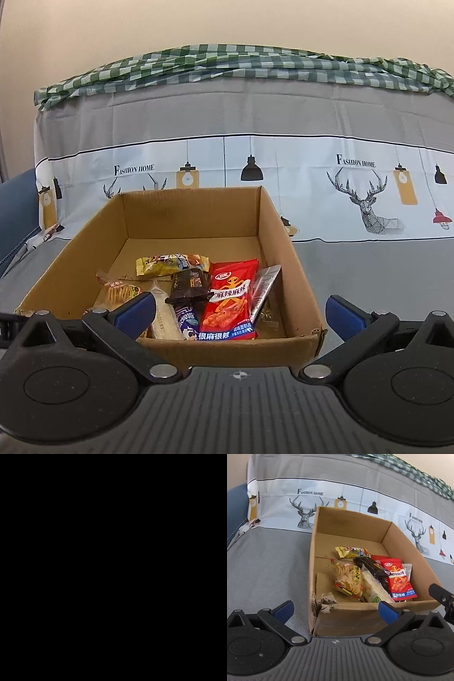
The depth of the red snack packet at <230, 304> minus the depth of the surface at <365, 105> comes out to -35.7 cm.
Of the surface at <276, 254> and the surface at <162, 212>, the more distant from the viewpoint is the surface at <162, 212>.
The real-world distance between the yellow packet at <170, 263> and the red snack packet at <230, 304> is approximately 14.5 cm.
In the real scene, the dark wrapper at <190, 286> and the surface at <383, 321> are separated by 26.6 cm, point to point.
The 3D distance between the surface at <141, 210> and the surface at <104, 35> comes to 74.7 cm.
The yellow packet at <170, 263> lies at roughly 39.4 cm from the camera.
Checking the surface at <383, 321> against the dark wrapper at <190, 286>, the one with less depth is the surface at <383, 321>.
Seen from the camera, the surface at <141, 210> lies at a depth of 48.6 cm.
